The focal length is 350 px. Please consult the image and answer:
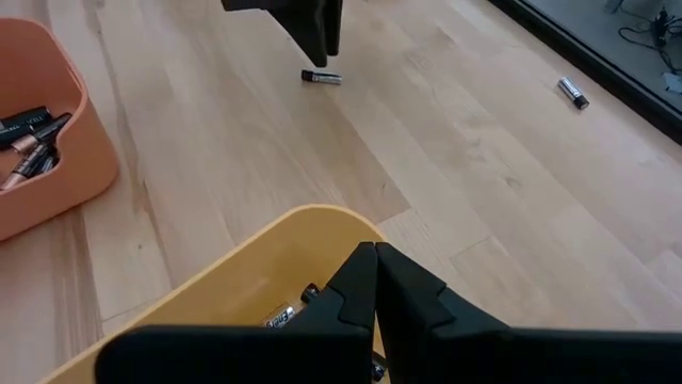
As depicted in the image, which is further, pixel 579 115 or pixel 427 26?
pixel 427 26

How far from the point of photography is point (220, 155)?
301 millimetres

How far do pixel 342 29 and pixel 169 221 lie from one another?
304mm

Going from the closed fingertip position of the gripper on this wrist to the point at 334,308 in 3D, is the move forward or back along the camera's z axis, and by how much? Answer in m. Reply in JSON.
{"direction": "back", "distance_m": 0.046}

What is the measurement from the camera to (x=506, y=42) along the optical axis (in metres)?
0.435

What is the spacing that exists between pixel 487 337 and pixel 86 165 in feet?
0.913

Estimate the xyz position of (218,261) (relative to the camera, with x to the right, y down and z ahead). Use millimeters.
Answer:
(-63, 34, 172)

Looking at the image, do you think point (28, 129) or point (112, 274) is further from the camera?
point (28, 129)

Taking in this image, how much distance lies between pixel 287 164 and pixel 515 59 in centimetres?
31.4

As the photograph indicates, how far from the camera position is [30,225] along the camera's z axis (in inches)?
9.44

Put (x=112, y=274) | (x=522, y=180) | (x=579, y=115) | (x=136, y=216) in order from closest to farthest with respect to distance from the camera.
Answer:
(x=112, y=274) → (x=136, y=216) → (x=522, y=180) → (x=579, y=115)

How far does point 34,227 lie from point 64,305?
0.071 m

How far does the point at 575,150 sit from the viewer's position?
1.110ft

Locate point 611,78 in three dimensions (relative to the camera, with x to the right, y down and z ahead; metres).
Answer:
(0.306, -0.131, 0.391)

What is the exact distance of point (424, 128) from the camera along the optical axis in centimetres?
33.9

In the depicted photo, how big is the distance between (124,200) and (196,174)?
0.057 metres

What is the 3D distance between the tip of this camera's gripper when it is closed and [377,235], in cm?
7.4

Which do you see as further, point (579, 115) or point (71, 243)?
point (579, 115)

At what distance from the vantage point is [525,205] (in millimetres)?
297

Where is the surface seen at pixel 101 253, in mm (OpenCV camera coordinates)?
(-174, 43, 245)

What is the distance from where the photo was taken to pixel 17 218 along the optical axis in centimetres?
22.8

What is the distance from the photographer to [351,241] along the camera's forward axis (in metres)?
0.206

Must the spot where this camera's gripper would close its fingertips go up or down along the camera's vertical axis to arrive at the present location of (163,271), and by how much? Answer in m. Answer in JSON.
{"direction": "down", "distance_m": 0.037}

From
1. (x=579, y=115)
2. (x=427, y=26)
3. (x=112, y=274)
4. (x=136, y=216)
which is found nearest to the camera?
(x=112, y=274)

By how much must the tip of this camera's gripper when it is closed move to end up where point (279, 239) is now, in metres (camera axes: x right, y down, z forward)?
(-0.047, 0.007, 0.084)

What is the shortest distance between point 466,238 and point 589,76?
0.964ft

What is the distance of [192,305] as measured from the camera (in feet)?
0.563
